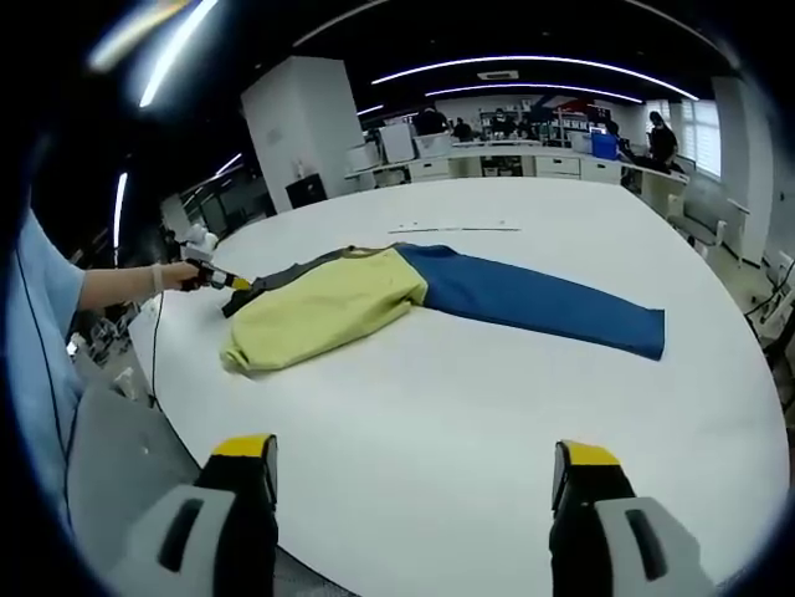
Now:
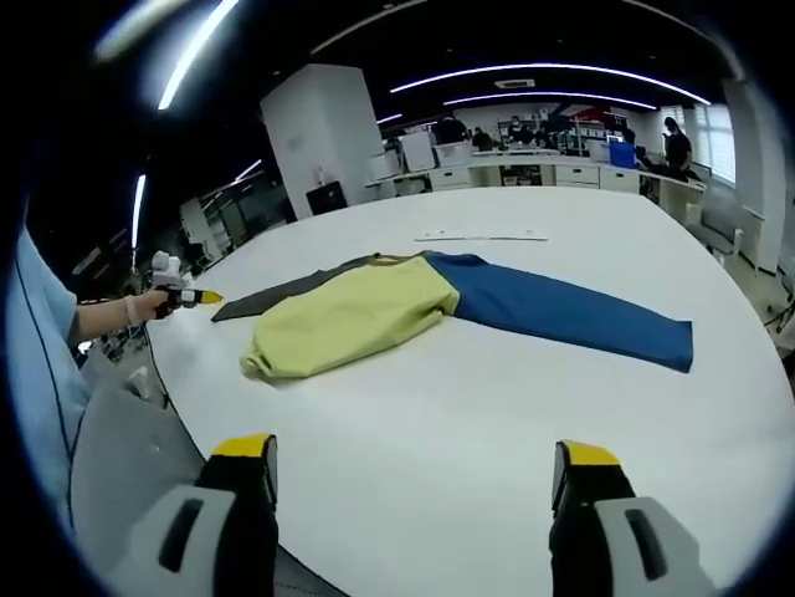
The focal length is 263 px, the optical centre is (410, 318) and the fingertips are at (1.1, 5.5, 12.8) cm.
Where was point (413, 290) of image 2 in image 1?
[383, 281]
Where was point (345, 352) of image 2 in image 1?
[318, 344]
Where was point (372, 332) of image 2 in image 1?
[343, 324]
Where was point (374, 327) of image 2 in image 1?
[345, 319]
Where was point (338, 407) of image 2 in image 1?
[312, 397]
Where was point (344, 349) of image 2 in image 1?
[317, 341]
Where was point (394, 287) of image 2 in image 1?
[366, 279]
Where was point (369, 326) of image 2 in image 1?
[340, 318]
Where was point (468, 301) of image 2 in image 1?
[437, 291]
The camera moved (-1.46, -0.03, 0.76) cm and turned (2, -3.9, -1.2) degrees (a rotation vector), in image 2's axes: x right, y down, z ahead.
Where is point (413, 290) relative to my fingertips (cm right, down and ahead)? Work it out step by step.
In image 1: (383, 281)
Lens distortion: small
Corrected for the turn = (383, 281) rotated by (-2, 3.9, 1.2) degrees = (402, 290)
Disparity in x = 402 - 413 = -11 px
Pixels from centre = 402 - 410 = -8 px
Depth = (focal length · move right - pixels from centre · move ahead) / disparity = (263 · (-1.46) - (-8) · 0.76) / (-11) = (-383.98 - (-6.08)) / (-11) = -377.9 / (-11) = 34.4 cm
Right of the camera = (x - centre x) · depth / focal length = (413 - 410) · 34.4 / 263 = 0.4 cm
Down from the camera = (y - centre y) · depth / focal length = (290 - 318) · 34.4 / 263 = -3.7 cm
Offset = (right, down, depth) - fingertips = (0.4, -3.7, 34.4) - (1.1, 5.5, 12.8) = (-0.7, -9.2, 21.6) cm
Would closing now pinch that exact spot? no
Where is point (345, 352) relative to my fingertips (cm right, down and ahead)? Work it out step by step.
In image 1: (318, 344)
Lens distortion: small
Corrected for the turn = (318, 344) rotated by (-2, 3.9, 1.2) degrees = (337, 351)
Disparity in x = 337 - 345 = -8 px, too small to triangulate
Estimated depth ≈ 29.4 cm
Right of the camera ≈ -7.4 cm
Down from the camera ≈ 3.9 cm
Offset = (right, down, depth) - fingertips = (-7.4, 3.9, 29.4) - (1.1, 5.5, 12.8) = (-8.5, -1.6, 16.6) cm
Would closing now pinch that exact spot? no
